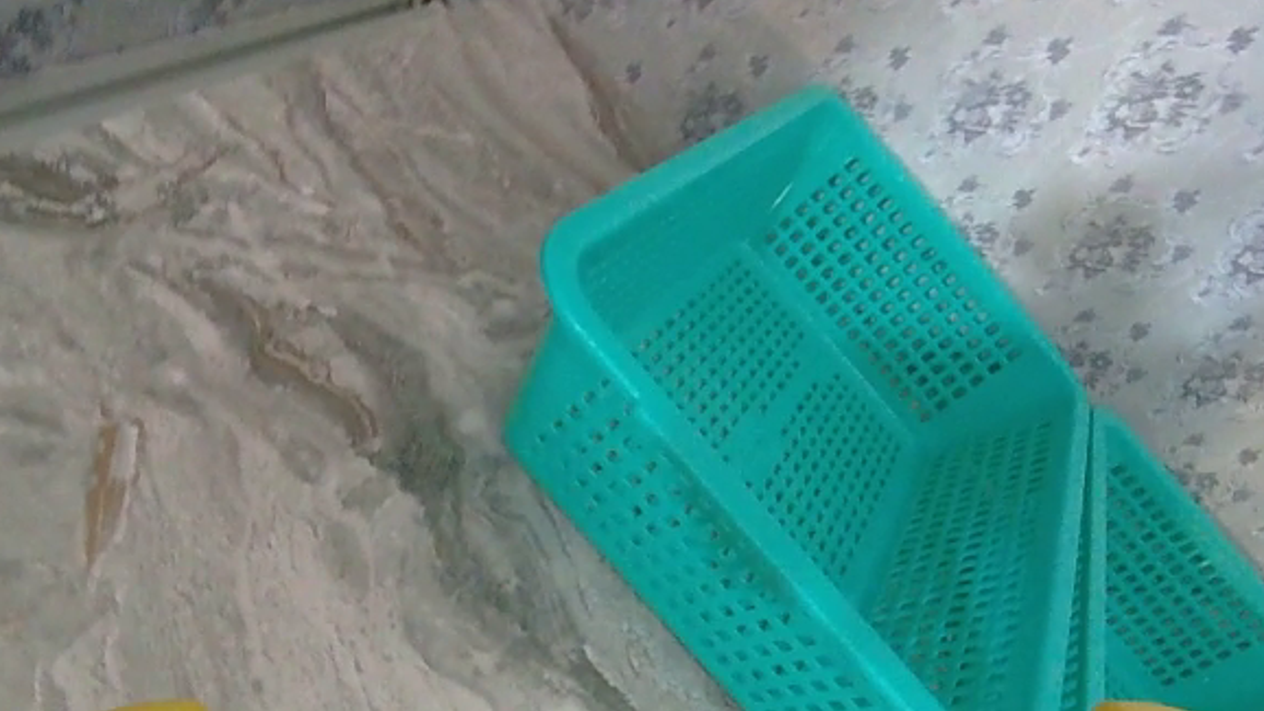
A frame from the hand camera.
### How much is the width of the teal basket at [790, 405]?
26.0 cm

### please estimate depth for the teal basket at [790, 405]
51.2 cm

